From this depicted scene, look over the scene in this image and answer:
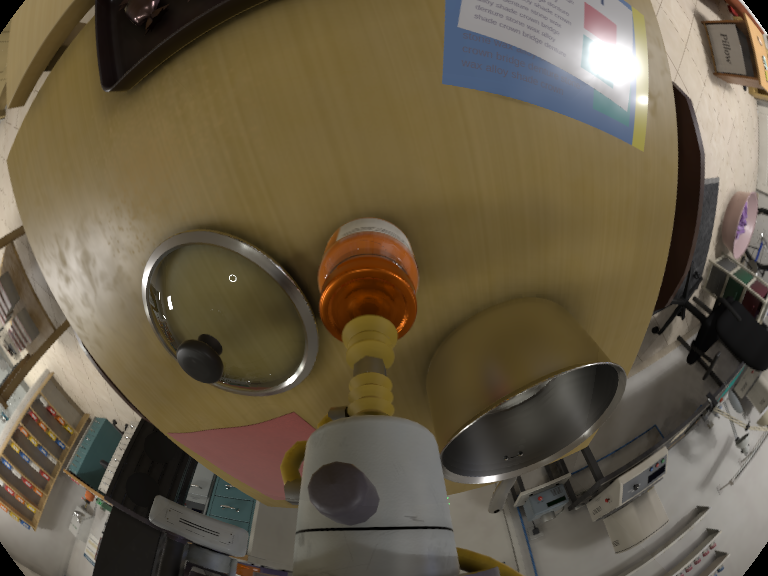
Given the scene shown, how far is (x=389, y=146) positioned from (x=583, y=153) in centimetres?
15.2

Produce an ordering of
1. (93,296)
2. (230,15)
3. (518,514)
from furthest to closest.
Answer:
(518,514)
(93,296)
(230,15)

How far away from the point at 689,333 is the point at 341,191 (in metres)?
3.24

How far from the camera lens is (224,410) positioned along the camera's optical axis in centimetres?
28.7

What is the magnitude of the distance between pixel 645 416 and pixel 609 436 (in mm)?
361

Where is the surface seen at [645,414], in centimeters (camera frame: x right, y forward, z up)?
(188.0, 120.6, -91.0)

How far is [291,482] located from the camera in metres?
0.07

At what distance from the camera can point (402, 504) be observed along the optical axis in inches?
1.79

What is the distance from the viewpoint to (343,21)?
0.11m

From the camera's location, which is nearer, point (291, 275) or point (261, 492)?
point (291, 275)

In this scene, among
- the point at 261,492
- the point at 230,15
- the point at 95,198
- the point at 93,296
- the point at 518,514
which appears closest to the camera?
the point at 230,15

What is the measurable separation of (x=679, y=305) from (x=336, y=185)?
91.57 inches

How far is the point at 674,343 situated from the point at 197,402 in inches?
123.20

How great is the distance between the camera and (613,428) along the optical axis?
127.0cm

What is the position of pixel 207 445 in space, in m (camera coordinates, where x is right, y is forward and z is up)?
(-0.292, 0.342, -0.260)

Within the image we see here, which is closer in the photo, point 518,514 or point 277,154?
point 277,154

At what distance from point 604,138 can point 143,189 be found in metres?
0.37

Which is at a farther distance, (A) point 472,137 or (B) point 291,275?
(B) point 291,275

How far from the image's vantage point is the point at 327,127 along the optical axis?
0.493 feet

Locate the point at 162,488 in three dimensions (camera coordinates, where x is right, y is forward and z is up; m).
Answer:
(-0.636, 0.462, -0.575)

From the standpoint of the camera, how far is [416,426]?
0.07 meters

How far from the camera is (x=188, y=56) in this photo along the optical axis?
110mm

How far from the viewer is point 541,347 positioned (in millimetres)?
164
